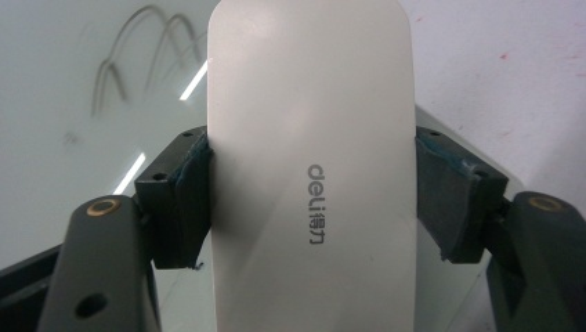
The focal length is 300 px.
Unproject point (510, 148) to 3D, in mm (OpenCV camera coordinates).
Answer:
(108, -9, 148)

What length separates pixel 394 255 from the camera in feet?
0.298

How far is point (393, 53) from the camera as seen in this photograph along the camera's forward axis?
88 mm

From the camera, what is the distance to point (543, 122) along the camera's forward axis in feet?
0.469

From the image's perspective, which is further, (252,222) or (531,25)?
(531,25)

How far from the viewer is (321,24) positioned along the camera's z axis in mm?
90

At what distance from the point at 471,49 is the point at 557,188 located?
4.63 inches

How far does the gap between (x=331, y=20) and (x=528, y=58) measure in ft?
0.471

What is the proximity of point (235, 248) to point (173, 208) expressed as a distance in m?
0.027

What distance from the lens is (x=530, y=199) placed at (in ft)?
0.215

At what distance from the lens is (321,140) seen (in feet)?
0.294

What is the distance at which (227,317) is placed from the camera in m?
0.092

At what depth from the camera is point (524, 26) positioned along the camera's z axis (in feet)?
0.587

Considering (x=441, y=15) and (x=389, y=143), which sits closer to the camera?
(x=389, y=143)

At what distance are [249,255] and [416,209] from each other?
0.053m

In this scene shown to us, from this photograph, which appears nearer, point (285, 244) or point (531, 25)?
point (285, 244)

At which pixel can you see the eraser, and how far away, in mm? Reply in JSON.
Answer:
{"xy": [311, 166], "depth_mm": 90}

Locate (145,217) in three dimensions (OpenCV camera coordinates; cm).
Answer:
(-3.5, 1.2, 7.2)

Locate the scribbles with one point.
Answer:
(161, 43)
